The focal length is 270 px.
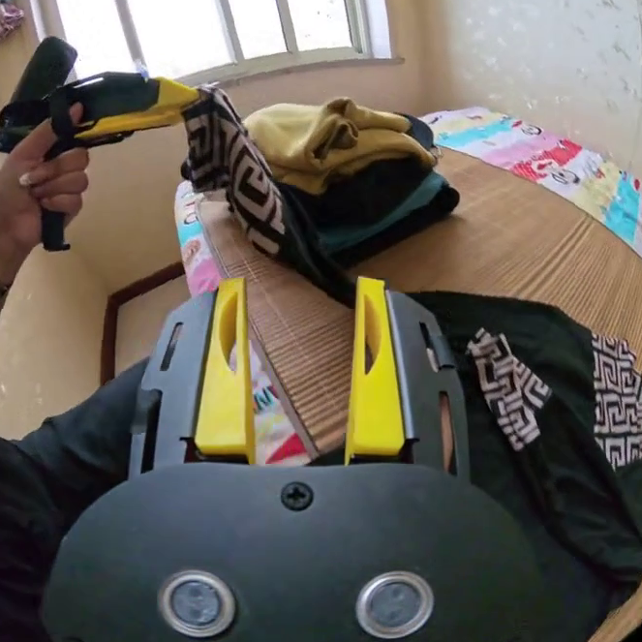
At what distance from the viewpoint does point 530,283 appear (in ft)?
1.34

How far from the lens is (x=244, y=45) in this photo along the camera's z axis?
37.39 inches

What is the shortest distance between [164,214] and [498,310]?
159.3cm

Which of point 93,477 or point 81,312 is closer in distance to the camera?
point 93,477

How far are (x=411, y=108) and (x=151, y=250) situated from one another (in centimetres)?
194.0

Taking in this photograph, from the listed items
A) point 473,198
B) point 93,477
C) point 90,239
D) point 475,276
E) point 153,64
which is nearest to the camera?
point 93,477

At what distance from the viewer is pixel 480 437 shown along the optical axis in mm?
266

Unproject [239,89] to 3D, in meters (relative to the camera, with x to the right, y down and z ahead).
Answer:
(-0.401, -1.184, 1.021)

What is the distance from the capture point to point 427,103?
141.4cm

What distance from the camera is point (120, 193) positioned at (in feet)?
3.59

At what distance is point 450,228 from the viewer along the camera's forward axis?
0.52 meters

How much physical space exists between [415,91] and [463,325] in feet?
6.05

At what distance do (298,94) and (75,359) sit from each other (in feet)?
5.94

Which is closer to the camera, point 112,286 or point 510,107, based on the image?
point 510,107

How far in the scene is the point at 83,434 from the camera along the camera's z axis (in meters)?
0.28

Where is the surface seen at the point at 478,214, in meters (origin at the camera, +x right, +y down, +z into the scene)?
(0.374, -0.234, 0.541)

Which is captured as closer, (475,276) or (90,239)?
(475,276)

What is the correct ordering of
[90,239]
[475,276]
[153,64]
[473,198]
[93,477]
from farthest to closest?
1. [90,239]
2. [153,64]
3. [473,198]
4. [475,276]
5. [93,477]

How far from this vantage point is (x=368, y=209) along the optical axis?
397mm

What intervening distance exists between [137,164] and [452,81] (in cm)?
197.3

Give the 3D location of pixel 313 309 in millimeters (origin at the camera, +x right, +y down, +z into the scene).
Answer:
(-12, -18, 415)

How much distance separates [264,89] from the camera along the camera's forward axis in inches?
41.91

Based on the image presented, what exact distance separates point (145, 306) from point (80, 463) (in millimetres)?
1476
